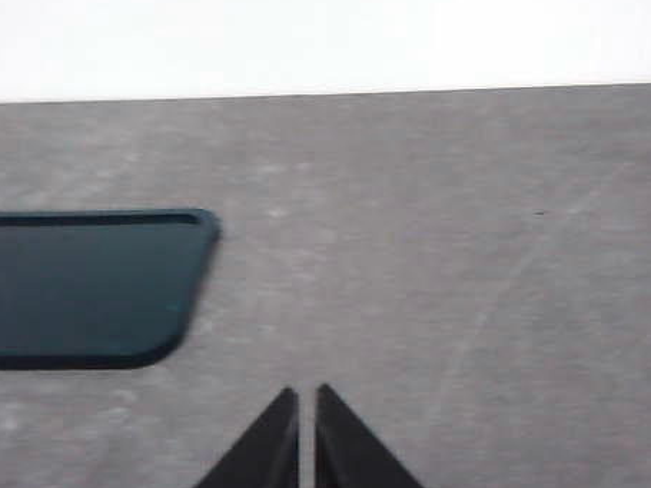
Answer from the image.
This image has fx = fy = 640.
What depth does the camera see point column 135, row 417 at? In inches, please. 11.5 inches
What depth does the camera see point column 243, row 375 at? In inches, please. 12.4 inches
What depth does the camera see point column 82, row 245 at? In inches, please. 16.7 inches
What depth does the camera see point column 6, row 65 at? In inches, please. 27.3 inches
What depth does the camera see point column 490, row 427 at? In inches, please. 11.1 inches
